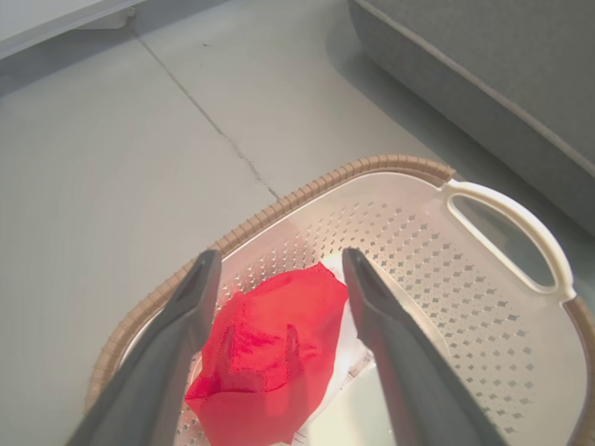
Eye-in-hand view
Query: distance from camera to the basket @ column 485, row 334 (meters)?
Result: Around 0.258 m.
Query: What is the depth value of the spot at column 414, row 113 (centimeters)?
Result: Estimated at 52.2 cm.
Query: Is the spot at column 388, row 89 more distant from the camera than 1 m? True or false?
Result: False
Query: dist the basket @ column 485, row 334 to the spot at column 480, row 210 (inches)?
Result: Roughly 9.2 in.
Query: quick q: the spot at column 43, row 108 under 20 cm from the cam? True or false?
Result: False
